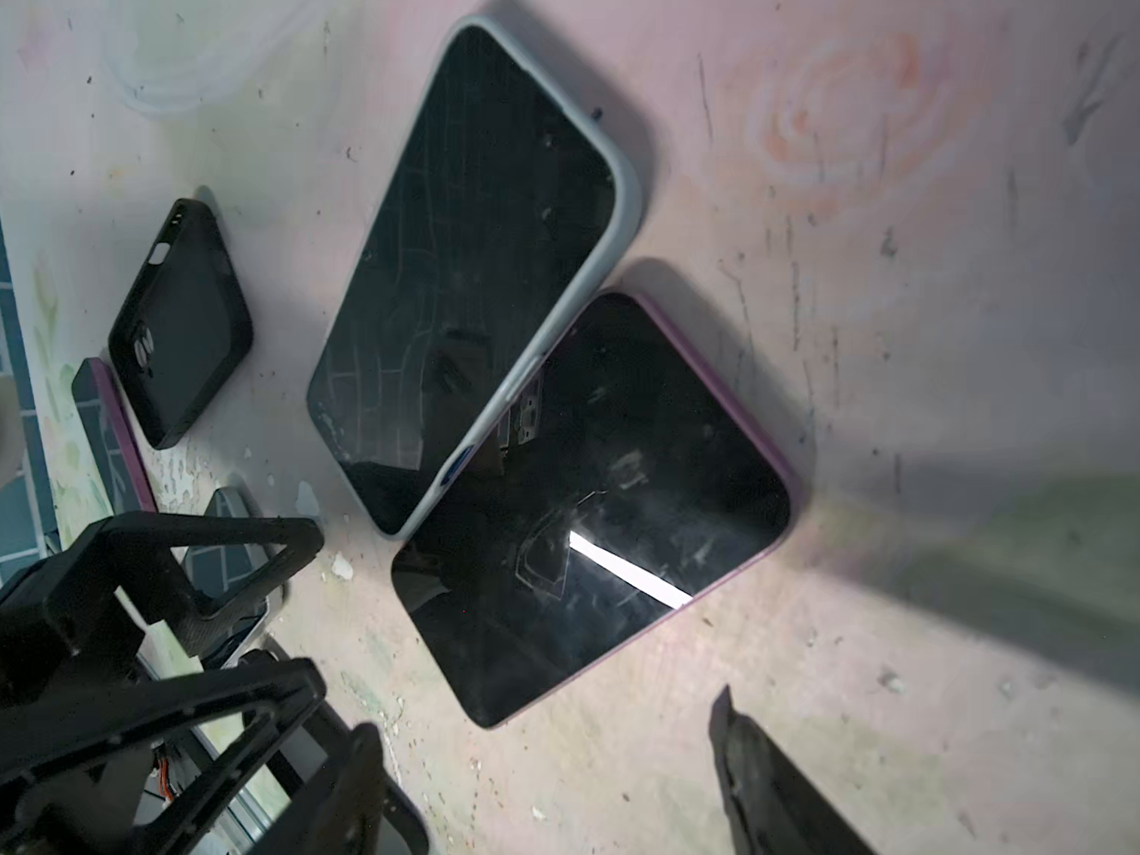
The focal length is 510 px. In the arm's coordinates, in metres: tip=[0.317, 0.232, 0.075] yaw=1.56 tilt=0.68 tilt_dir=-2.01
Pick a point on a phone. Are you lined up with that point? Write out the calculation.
Phone: pixel (506, 223)
Going straight down, the gripper lands at: (661, 618)
Error right in the picture ≈ -0.046 m
Error up in the picture ≈ 0.099 m
Picture right, in the arm's axes = (cos(yaw), sin(yaw)) = (cos(1.56), sin(1.56)) = (0.011, 1.000)
Picture up, in the arm's axes = (-sin(yaw), cos(yaw)) = (-1.000, 0.011)
Move = error right × picture right + error up × picture up = -0.046 × (0.011, 1.000) + 0.099 × (-1.000, 0.011) = (-0.100, -0.045) m
Target = tip + move = (0.317, 0.232) + (-0.100, -0.045) = (0.217, 0.187) m
Distance to move = √((-0.100)² + (-0.045)²) = 0.110 m
Lined up (within 0.02 m)? 0.110 ≥ 0.02, so no
